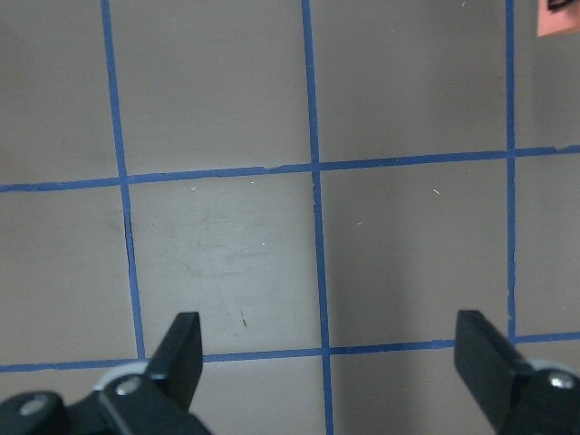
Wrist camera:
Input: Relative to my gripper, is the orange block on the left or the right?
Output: Right.
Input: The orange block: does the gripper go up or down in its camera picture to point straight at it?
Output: Up.
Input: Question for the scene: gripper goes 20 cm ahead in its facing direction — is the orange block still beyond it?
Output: Yes.
